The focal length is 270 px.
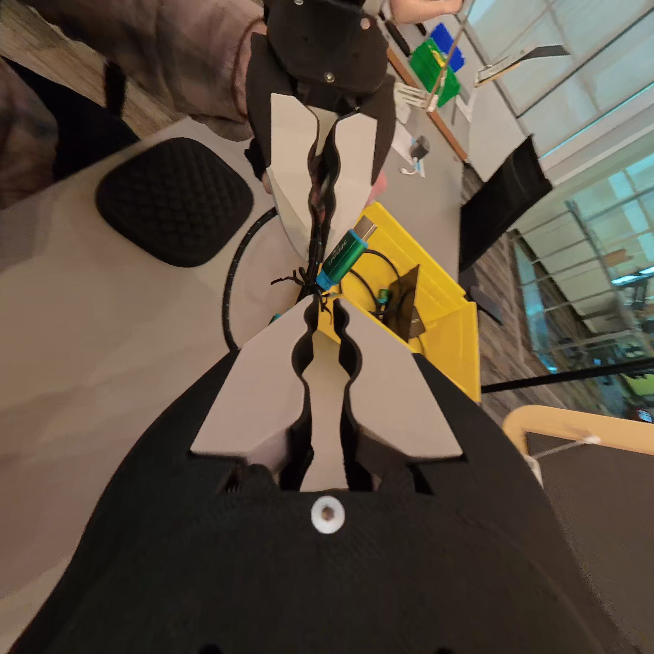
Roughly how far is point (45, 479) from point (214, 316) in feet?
0.612

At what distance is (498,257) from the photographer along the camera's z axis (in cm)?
381.3

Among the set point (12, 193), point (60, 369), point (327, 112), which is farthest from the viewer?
point (12, 193)

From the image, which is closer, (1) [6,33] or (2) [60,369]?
(2) [60,369]

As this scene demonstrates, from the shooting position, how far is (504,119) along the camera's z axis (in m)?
3.884

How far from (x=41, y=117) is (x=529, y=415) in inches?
25.43

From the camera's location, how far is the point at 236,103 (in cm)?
23.7

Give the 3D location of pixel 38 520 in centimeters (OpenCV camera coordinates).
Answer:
(-20.2, 13.5, 19.2)

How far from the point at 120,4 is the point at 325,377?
401 mm

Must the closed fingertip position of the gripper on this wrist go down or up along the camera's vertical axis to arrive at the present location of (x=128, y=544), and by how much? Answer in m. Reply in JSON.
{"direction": "down", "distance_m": 0.054}

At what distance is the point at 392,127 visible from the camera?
0.565 feet

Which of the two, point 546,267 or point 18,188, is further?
point 546,267

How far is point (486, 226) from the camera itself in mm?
1108

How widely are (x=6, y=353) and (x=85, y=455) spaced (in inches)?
3.84

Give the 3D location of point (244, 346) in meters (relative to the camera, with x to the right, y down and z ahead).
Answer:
(-0.029, 0.007, 0.097)

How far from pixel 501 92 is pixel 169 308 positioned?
533.0 cm

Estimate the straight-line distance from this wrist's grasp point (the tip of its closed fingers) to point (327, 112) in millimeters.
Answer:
127

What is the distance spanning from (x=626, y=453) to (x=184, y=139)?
630mm

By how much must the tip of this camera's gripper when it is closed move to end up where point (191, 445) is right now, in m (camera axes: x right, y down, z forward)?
(-0.032, 0.043, -0.087)

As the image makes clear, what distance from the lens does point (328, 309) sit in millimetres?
363

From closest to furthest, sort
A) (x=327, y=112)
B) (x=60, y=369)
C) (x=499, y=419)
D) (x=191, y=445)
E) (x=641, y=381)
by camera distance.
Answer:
(x=191, y=445), (x=327, y=112), (x=60, y=369), (x=499, y=419), (x=641, y=381)

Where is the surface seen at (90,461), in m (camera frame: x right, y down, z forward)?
(-0.187, 0.107, 0.218)

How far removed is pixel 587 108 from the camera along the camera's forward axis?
3629 mm

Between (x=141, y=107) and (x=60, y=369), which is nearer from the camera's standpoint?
(x=60, y=369)

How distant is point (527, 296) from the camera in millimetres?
3799

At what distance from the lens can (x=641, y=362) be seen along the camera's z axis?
1.271 m

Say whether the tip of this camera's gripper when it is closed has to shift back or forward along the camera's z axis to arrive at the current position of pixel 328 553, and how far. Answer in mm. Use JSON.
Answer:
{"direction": "back", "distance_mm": 107}
